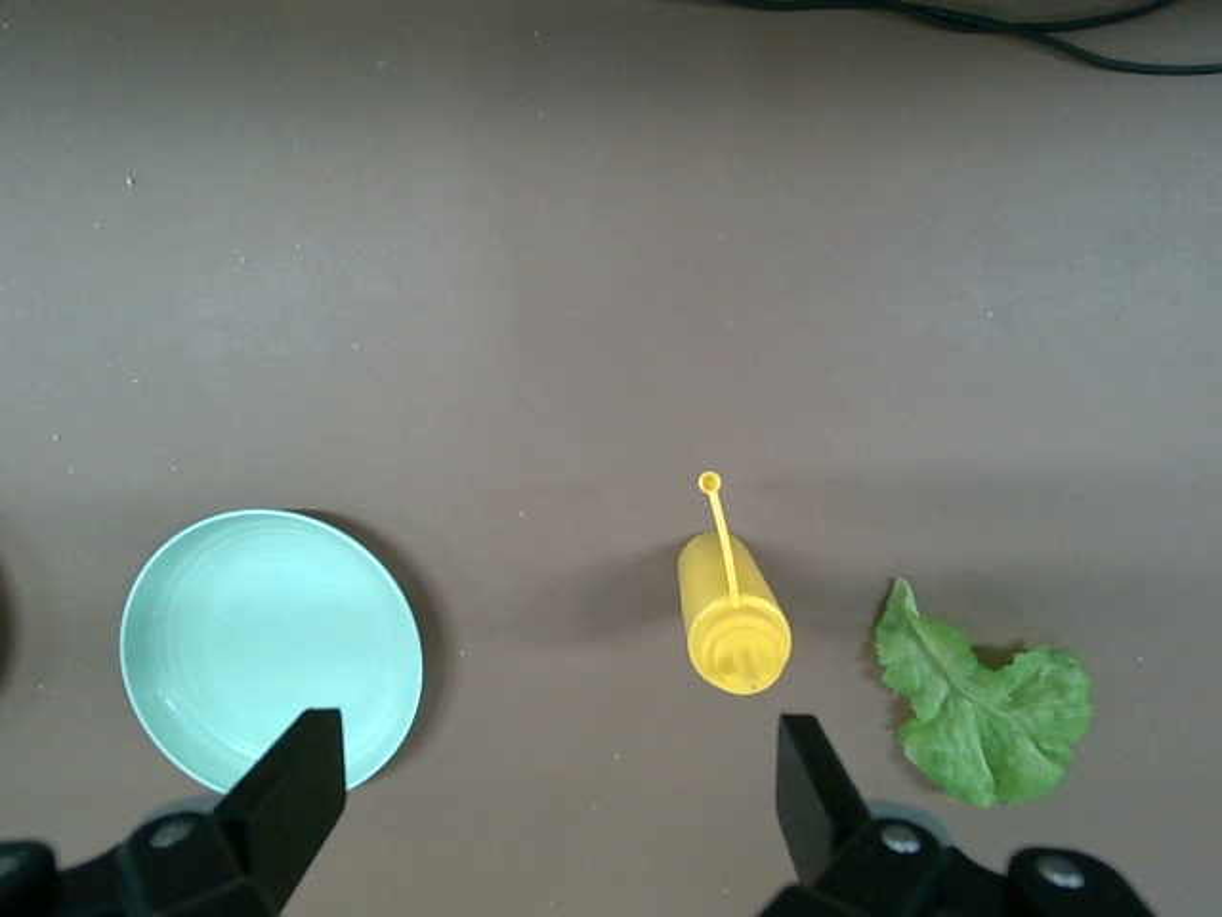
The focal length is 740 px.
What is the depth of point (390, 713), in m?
0.48
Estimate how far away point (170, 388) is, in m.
0.48
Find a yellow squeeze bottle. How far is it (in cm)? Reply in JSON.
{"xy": [739, 640], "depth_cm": 32.9}
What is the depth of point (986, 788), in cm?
46.3
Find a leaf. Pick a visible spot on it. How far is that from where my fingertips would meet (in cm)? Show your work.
Where the fingertips would meet: at (567, 730), depth ≈ 16.4 cm
Leaf: at (995, 734), depth ≈ 47.4 cm
Ahead = object depth − fingertip depth = 47.4 − 16.4 = 31.0 cm
Right of the fingertips ≈ 25.6 cm
Down from the fingertips ≈ 11.7 cm
Total distance = √(ahead² + right² + down²) = √(31.0² + 25.6² + 11.7²) = 41.9 cm
